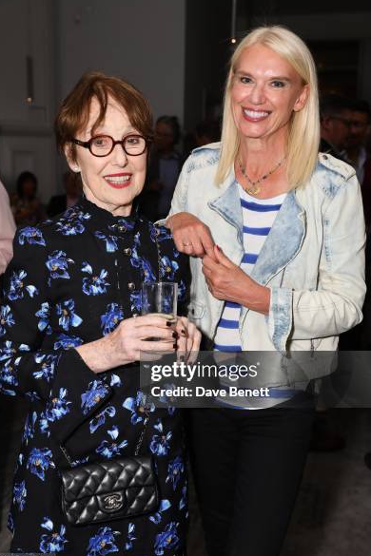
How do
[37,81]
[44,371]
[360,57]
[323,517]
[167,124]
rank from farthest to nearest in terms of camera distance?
[360,57], [37,81], [167,124], [323,517], [44,371]

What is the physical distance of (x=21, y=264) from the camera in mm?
1408

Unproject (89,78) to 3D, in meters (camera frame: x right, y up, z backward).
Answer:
(-0.23, 0.49, -1.47)

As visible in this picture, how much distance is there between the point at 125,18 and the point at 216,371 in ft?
20.4

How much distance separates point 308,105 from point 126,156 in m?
0.56

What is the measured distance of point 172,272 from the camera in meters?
1.59

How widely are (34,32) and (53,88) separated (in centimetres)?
62

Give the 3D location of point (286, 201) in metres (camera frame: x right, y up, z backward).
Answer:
(0.27, 0.21, -1.63)

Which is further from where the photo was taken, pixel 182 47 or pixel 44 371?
pixel 182 47

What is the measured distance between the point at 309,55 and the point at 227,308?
729 mm

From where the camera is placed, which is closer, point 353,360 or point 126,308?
point 126,308

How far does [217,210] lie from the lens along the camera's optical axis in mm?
1711

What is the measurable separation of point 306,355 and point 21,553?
89cm

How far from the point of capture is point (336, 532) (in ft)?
8.94

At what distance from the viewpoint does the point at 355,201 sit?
5.29 ft

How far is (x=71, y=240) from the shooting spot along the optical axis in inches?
56.8

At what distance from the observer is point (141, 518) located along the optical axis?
1458 mm

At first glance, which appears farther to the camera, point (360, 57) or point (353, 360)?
point (360, 57)

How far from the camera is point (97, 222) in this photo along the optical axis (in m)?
1.49

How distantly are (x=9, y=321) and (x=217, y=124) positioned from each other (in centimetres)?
373

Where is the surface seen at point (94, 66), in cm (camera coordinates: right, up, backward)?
(-107, 249, -707)

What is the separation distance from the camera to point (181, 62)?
6850mm

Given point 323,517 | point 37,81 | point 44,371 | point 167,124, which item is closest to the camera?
point 44,371
